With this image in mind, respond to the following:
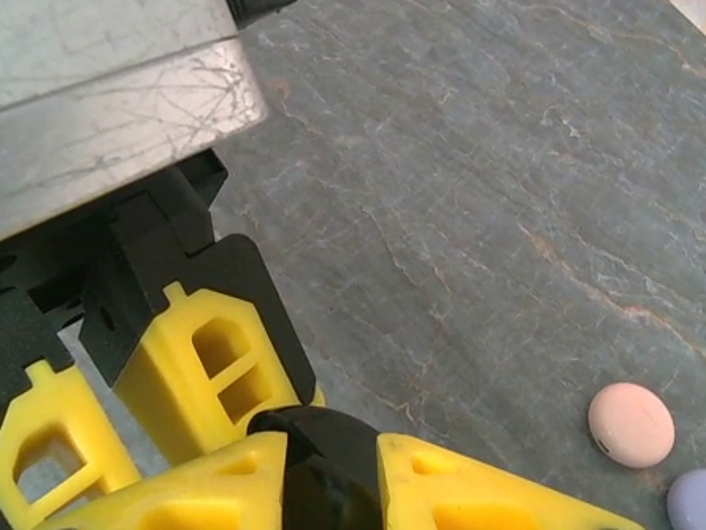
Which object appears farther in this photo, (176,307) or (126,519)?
(176,307)

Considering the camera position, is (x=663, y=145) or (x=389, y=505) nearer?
(x=389, y=505)

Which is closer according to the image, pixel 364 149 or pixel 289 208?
pixel 289 208

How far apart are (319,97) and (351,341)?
213 millimetres

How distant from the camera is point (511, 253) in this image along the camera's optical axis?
0.448 metres

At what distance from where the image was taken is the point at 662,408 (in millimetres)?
383

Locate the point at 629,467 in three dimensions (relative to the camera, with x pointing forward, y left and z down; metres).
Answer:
(0.382, -0.165, 0.121)

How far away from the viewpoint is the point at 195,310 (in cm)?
11.7

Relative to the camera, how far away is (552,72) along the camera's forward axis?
0.553 metres

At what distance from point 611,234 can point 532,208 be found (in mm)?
62

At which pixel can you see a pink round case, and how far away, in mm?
(632,427), 374 mm

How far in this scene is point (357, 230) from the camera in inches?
17.30

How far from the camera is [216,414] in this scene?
0.119m

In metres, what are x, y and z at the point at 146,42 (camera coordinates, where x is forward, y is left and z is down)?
(0.056, 0.019, -0.021)

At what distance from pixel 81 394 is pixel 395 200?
36.9cm

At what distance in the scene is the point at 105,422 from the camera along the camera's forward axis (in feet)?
0.345

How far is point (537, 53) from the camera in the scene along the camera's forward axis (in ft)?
1.847

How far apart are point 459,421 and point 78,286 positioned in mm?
294
